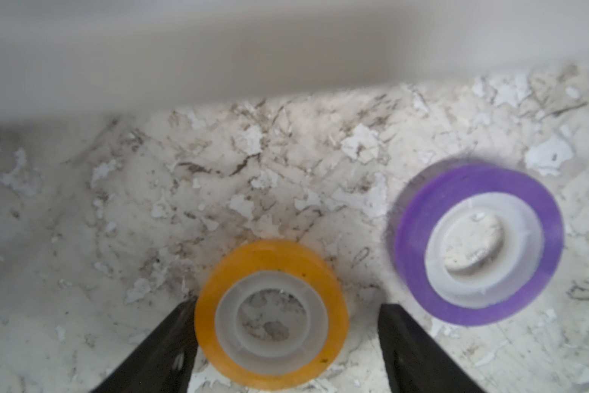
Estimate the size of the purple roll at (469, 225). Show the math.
Real span ≈ 5.5 cm
Endpoints: (437, 177), (524, 307)
Span in the image = sqrt((524 - 437)^2 + (307 - 177)^2) = 156 px
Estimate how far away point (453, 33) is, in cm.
7.8
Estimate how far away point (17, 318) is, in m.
0.10
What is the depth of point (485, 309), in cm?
9.0
